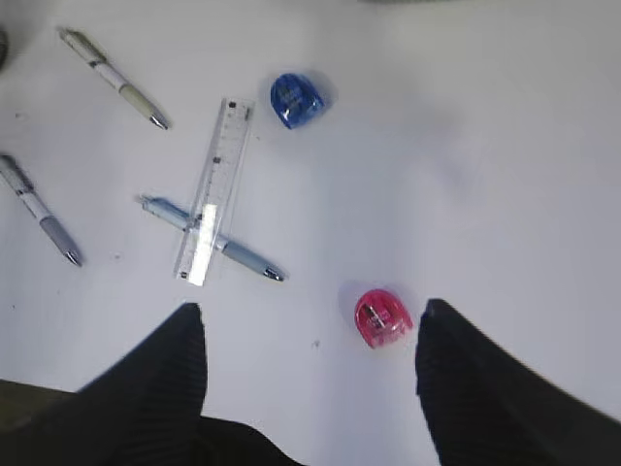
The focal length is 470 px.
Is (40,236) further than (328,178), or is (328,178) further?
(40,236)

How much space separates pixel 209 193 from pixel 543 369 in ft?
0.95

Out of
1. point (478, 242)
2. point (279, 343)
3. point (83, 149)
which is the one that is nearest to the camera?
point (478, 242)

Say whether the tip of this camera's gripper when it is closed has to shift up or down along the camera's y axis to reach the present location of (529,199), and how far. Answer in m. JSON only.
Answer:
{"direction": "up", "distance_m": 0.036}

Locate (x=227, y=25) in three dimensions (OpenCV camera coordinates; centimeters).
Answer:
(-7.3, -16.2, 41.1)

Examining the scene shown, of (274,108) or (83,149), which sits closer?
(274,108)

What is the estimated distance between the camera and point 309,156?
389 millimetres

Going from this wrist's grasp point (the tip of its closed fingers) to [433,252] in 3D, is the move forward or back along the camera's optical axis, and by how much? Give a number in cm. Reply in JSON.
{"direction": "forward", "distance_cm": 24.3}

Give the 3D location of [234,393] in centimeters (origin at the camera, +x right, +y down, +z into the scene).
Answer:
(-6.4, 14.8, 39.5)

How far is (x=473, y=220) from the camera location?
1.175 ft

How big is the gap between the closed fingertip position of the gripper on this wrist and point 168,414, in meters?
0.04

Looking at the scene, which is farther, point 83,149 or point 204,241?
point 83,149

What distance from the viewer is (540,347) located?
0.34 metres

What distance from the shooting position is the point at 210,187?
1.333 ft

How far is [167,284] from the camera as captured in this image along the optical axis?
41.2 cm

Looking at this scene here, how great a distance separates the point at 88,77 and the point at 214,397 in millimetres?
306

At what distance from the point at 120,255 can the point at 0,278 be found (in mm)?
128

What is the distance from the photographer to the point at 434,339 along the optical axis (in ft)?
0.34

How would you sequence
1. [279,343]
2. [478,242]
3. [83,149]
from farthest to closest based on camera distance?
[83,149] > [279,343] > [478,242]

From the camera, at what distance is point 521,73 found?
35.6 centimetres

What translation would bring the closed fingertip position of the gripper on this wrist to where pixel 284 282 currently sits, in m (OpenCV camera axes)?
(-0.022, 0.031, 0.268)

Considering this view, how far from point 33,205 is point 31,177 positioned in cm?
3.1

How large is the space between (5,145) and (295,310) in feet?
1.05

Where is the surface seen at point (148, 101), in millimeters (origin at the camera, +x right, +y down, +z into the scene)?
(-144, -99, 422)

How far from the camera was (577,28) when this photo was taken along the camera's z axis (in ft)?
1.15

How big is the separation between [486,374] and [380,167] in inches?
11.84

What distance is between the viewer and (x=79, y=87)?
1.446 feet
